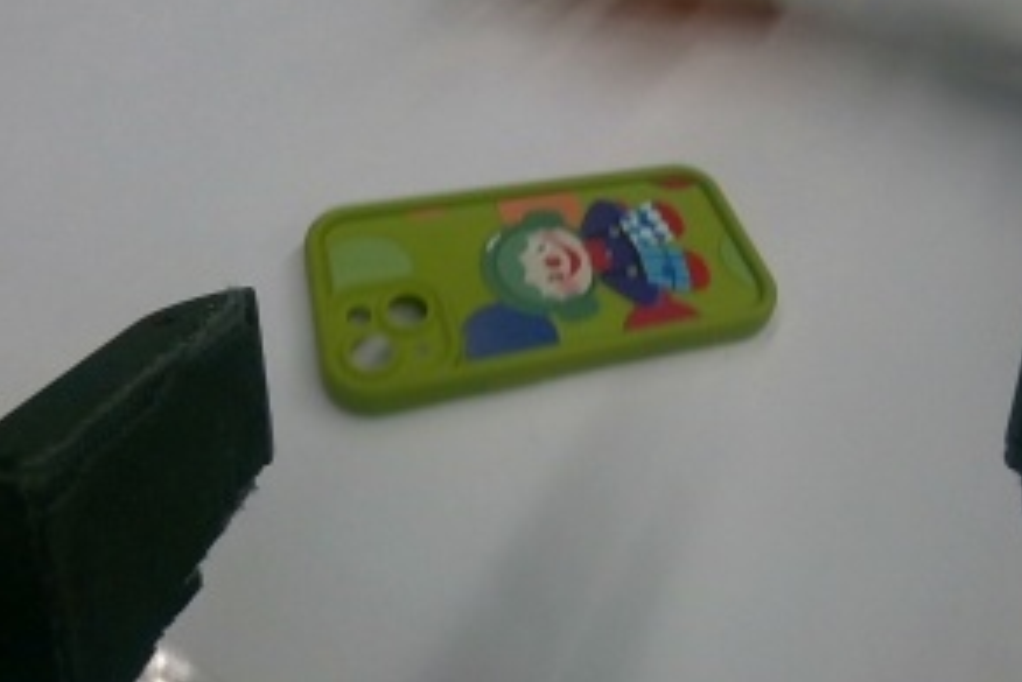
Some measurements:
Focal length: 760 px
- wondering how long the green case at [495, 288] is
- ~5.9in.
